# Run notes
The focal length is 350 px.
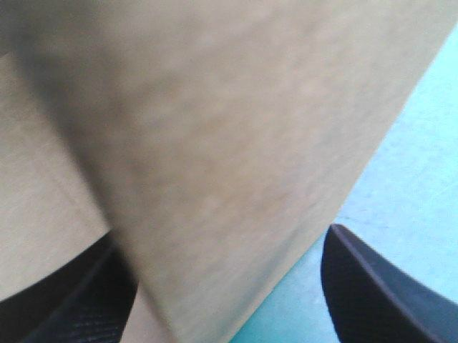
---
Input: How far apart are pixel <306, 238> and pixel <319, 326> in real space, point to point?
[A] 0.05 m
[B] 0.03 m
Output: [A]
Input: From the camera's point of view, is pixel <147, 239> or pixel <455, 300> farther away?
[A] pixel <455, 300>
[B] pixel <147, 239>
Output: [A]
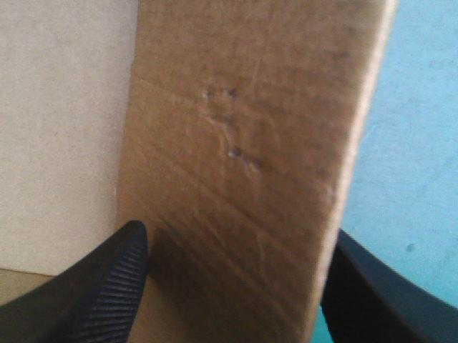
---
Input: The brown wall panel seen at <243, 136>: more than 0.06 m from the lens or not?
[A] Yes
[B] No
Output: [A]
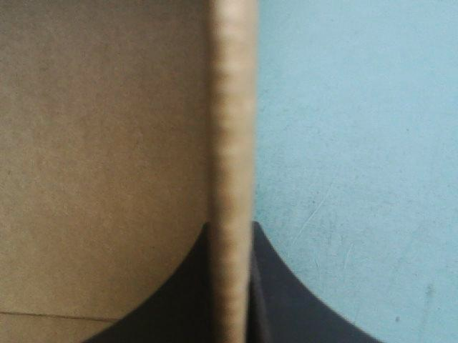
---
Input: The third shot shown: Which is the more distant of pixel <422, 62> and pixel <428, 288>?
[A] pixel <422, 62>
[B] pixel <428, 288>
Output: [A]
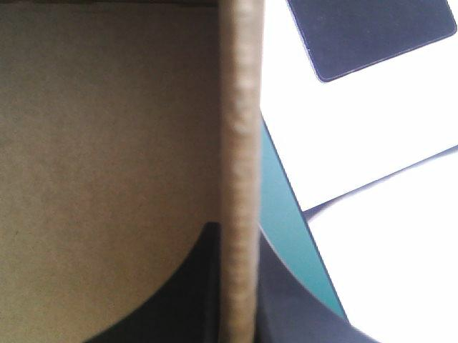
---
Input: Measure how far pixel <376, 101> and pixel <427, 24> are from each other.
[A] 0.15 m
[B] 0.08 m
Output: [B]
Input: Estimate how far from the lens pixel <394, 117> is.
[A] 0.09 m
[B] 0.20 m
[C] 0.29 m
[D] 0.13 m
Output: [C]
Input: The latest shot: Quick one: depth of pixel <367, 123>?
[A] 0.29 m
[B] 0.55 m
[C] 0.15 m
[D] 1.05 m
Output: [A]
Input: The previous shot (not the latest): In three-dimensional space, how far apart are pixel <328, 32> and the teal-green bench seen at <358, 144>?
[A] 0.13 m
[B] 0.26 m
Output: [A]
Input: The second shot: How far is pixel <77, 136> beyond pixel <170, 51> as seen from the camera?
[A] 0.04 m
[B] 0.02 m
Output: [A]
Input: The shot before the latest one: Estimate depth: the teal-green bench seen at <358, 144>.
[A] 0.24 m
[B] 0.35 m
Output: [B]
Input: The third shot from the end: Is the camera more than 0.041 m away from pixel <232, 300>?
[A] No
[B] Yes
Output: [B]
